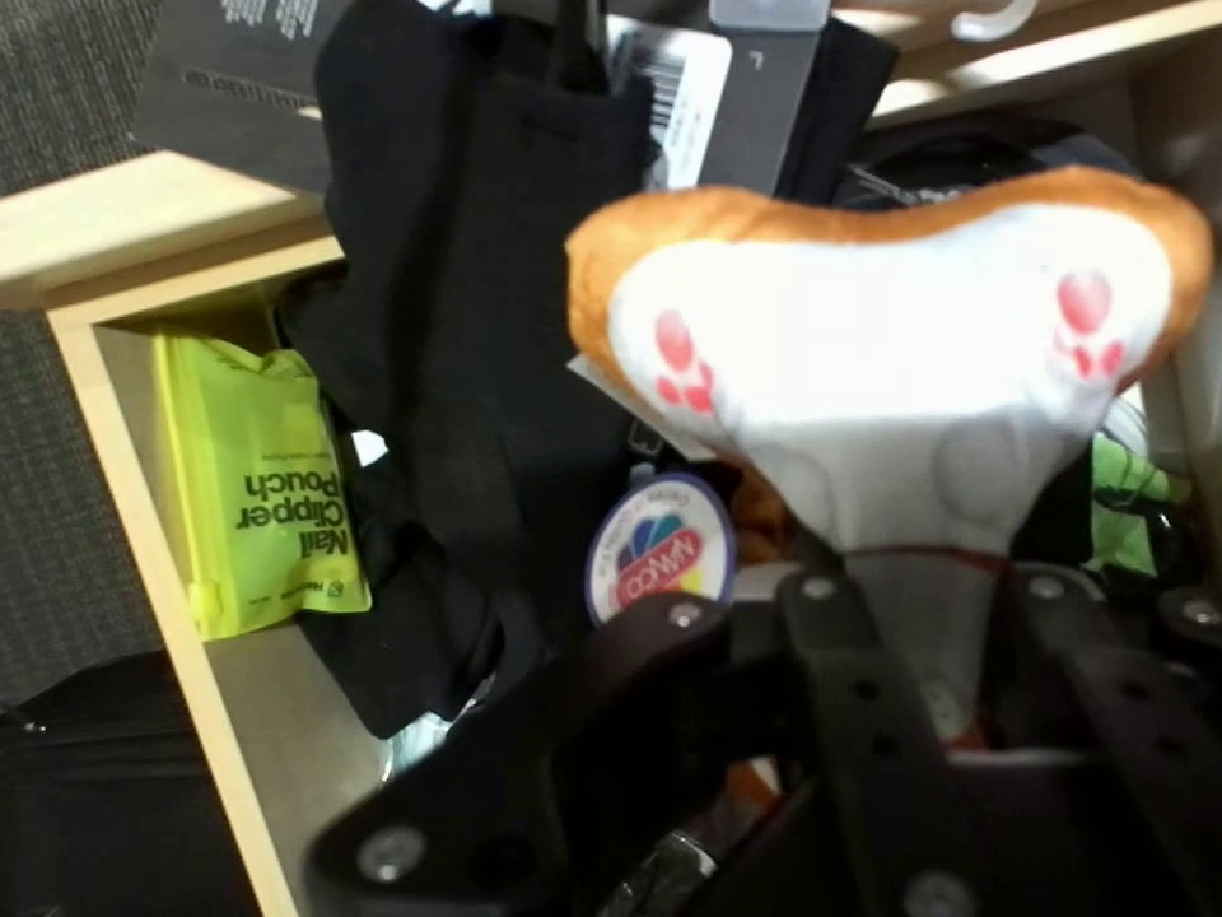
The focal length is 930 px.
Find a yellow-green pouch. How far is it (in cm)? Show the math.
Pixel: (266, 530)
Endpoints: (231, 344), (284, 619)
Apparent size = sqrt((284 - 231)^2 + (619 - 344)^2) = 280 px
Actual size: about 9.0 cm
Depth = focal length * actual size / apparent size = 930 * 9.0 / 280 = 29.9 cm
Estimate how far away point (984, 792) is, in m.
0.090
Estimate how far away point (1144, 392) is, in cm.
28.1
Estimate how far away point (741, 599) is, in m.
0.136
